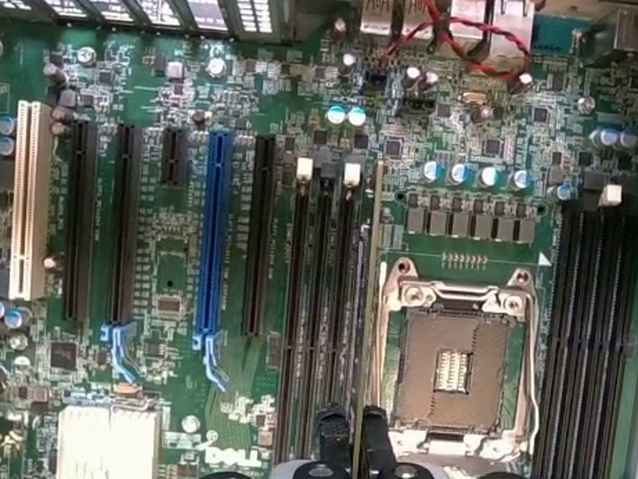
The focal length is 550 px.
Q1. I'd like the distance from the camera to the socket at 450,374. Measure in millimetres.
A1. 255 mm

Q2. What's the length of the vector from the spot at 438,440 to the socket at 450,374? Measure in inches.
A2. 1.3 in

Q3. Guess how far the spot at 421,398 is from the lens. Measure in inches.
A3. 10.0 in

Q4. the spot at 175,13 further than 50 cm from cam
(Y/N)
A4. N

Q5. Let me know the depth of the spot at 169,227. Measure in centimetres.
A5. 25.0 cm

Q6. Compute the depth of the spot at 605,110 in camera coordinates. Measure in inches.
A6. 10.2 in

